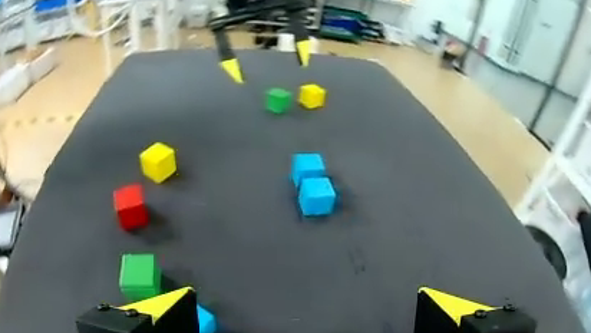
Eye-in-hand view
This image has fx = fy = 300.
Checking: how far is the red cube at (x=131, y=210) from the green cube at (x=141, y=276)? 0.080 m
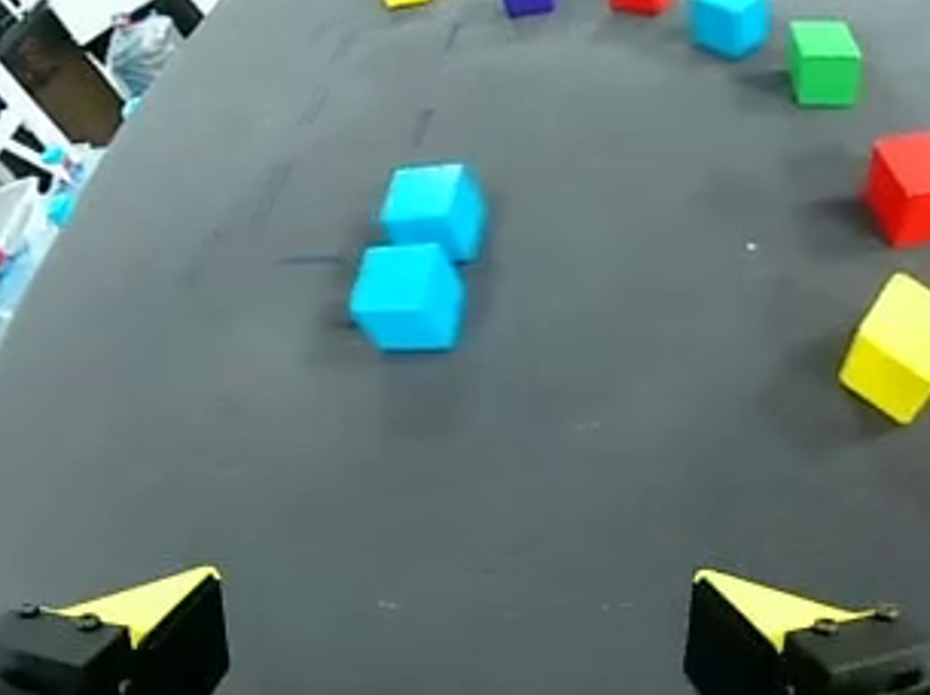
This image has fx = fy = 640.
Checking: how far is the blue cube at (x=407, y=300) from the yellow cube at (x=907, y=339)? 0.169 m
